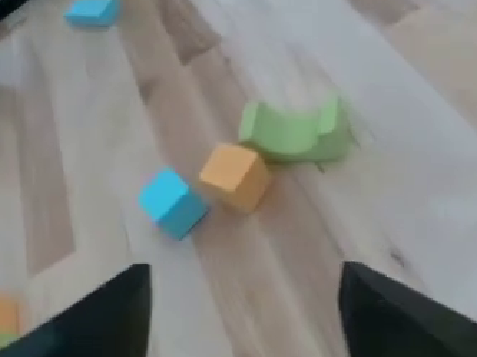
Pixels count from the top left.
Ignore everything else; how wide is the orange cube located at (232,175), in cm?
4.1

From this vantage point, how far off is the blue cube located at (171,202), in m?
0.288

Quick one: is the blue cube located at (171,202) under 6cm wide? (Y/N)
Y.

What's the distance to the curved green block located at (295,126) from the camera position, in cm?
29.2

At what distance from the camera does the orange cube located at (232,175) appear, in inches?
10.8

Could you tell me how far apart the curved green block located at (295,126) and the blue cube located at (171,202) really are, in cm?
9.2

